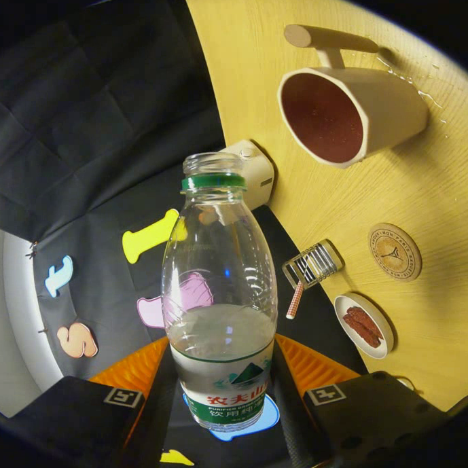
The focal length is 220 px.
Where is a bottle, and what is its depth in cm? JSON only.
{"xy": [221, 291], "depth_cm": 9.8}
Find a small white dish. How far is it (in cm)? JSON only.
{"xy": [364, 325], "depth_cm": 43.5}
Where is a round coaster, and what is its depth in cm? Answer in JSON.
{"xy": [395, 251], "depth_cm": 24.7}
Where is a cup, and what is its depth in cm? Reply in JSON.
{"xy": [350, 115], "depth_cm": 13.2}
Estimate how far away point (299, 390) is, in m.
0.07
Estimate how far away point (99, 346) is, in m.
0.74
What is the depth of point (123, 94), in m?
0.57
